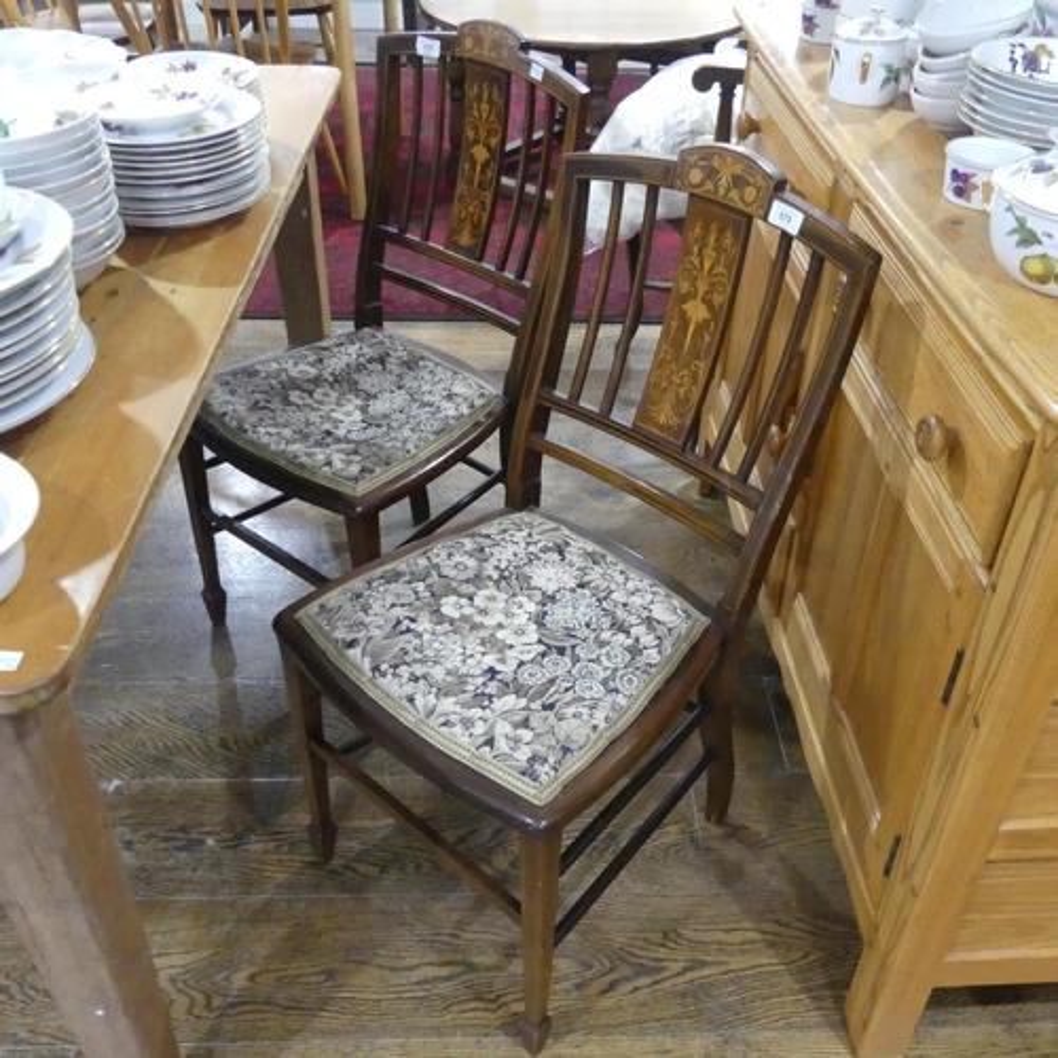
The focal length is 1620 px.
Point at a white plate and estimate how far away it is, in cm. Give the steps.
Location: (202, 125)
Endpoints: (108, 142), (259, 108)
Size in the image = √((259 - 108)² + (142 - 108)²) = 155 px
Actual size ≈ 21.8 cm
Distance from the camera = focal length × actual size / size in the image = 1620 × 21.8 / 155 = 227.8 cm
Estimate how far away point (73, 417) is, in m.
1.874
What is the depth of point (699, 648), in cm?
218.4
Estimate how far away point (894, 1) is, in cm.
231.4
